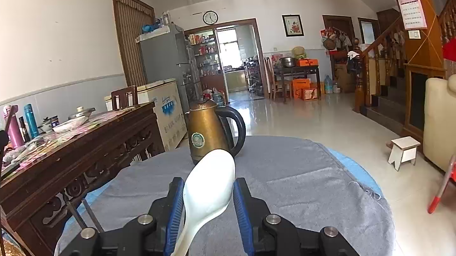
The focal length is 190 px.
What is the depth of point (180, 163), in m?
0.723
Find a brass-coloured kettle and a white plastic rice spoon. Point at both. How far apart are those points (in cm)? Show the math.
Brass-coloured kettle: pixel (209, 129), depth ~ 62.7 cm
White plastic rice spoon: pixel (209, 183), depth ~ 13.1 cm
Offset in the image plane ~ 4.4 cm
Depth offset = 62.7 - 13.1 = 49.6 cm
Distance = sqrt(offset in the image plane**2 + depth offset**2) = sqrt(4.4**2 + 49.6**2) = 49.8 cm
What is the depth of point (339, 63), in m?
3.874
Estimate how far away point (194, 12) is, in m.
4.193
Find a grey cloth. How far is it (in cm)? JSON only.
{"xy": [304, 185], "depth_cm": 44.9}
